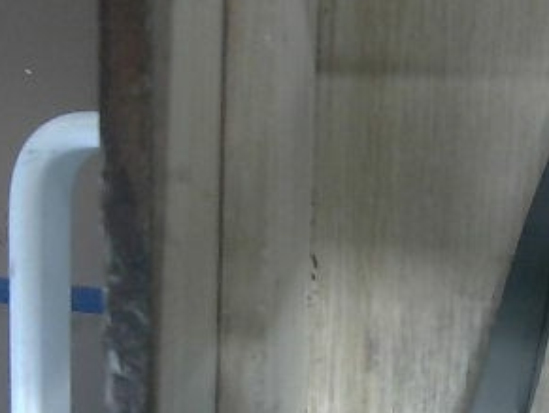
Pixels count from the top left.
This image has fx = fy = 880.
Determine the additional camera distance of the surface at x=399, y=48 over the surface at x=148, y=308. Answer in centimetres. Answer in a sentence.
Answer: Along the optical axis, the surface at x=399, y=48 lies beyond the surface at x=148, y=308 by 5.1 cm.
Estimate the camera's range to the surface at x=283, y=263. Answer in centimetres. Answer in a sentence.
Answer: The depth of the surface at x=283, y=263 is 19.3 cm.
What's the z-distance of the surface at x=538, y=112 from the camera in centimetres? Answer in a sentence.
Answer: Looking through the camera, the surface at x=538, y=112 is about 19.7 cm away.
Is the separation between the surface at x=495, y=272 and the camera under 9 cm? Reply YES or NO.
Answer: NO
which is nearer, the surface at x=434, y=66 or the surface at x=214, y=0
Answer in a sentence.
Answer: Of the surface at x=434, y=66 and the surface at x=214, y=0, nearest the camera position is the surface at x=214, y=0.
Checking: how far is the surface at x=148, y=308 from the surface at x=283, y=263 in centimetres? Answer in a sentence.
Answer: The estimated distance from the surface at x=283, y=263 to the surface at x=148, y=308 is 4.6 cm.
